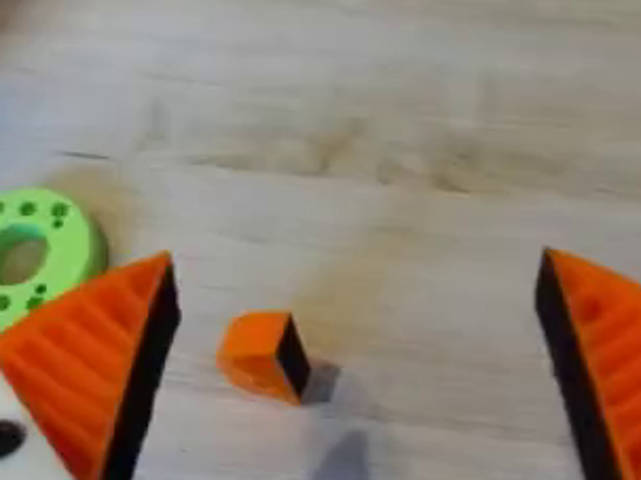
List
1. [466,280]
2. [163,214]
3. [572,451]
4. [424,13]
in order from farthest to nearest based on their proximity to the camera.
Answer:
[424,13]
[163,214]
[466,280]
[572,451]

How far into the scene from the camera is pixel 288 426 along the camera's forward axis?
1.310ft

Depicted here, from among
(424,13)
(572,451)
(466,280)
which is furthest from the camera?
(424,13)

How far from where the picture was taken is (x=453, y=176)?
1.489 feet

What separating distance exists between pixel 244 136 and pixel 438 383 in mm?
194

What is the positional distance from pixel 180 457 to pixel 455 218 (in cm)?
19.8

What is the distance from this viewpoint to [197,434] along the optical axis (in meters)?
0.402

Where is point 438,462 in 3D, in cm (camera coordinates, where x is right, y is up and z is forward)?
(5.9, -11.0, 38.4)

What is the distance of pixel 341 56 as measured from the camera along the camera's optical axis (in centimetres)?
50.1

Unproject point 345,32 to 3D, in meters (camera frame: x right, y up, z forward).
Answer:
(0.017, 0.137, 0.510)

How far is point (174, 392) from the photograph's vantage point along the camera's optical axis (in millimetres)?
413

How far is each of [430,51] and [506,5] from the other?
0.063 m

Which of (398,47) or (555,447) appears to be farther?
(398,47)

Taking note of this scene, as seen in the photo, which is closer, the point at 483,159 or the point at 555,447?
the point at 555,447

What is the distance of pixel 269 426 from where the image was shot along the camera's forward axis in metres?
0.400

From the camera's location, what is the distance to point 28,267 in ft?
1.477

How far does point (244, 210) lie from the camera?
0.457 m

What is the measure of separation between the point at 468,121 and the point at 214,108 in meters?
0.159

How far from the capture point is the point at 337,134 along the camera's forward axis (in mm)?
475

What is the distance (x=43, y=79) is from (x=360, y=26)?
0.698 feet

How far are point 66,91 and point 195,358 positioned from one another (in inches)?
8.21

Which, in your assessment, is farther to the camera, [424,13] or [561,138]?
[424,13]

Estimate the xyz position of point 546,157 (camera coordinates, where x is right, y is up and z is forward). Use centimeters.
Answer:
(13.4, 4.9, 45.4)
